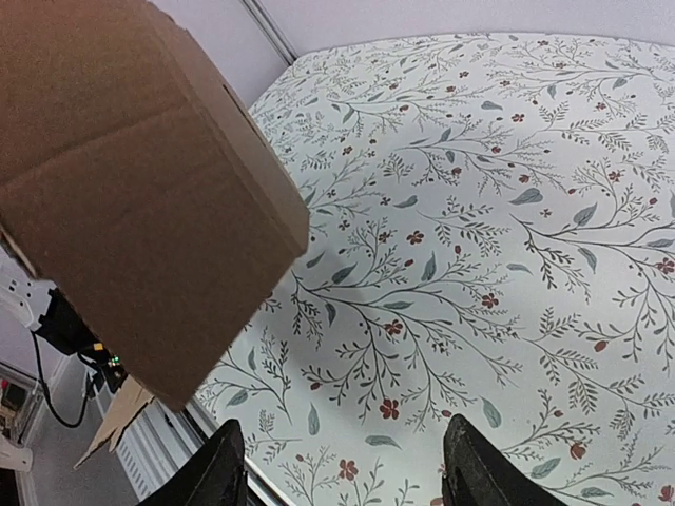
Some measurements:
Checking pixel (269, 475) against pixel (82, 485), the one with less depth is pixel (269, 475).
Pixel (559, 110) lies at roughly 35.0cm from the camera.
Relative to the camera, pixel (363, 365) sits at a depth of 31.0cm.
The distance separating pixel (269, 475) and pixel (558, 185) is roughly 39.3cm.
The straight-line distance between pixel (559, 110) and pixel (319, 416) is 42.6cm.
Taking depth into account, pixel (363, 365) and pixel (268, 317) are 13.6cm apart.
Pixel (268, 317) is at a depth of 39.6cm.
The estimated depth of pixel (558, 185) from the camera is 30.4cm.
